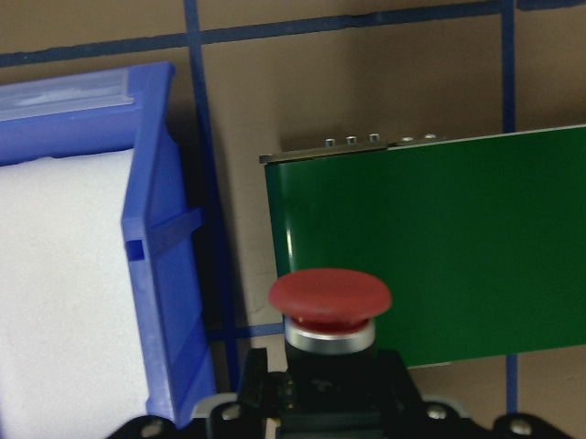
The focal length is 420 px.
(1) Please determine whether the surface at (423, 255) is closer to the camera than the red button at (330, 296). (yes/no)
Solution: No.
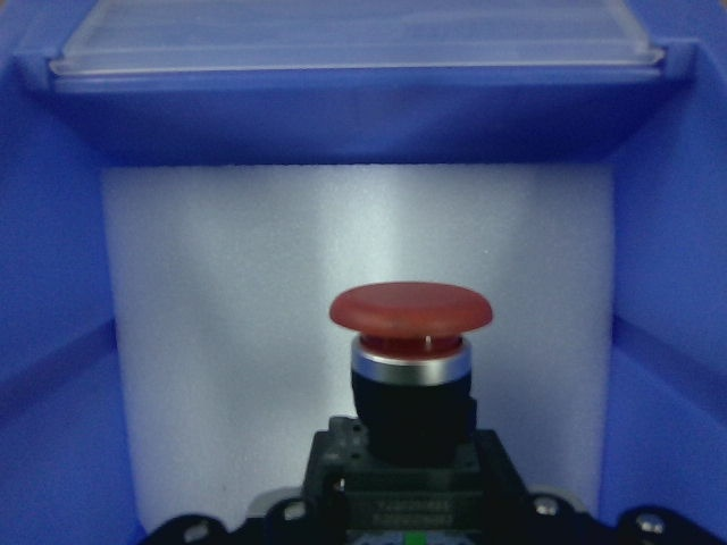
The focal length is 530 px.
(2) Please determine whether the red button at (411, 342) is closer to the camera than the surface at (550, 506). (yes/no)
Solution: No.
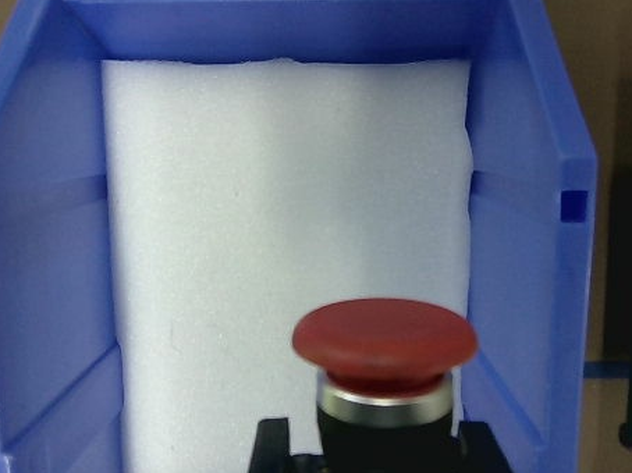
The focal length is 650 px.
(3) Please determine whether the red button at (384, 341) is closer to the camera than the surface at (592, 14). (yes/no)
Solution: Yes.
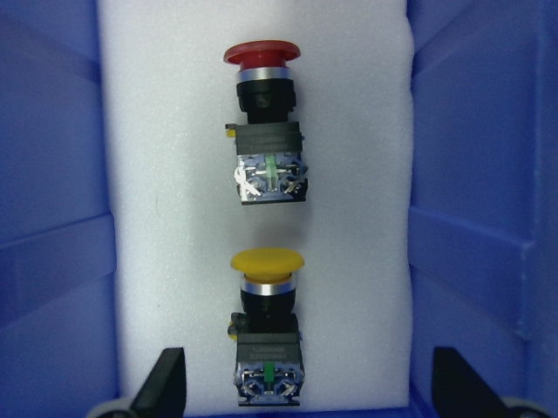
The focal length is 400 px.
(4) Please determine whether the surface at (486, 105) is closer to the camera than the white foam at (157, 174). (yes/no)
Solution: Yes.
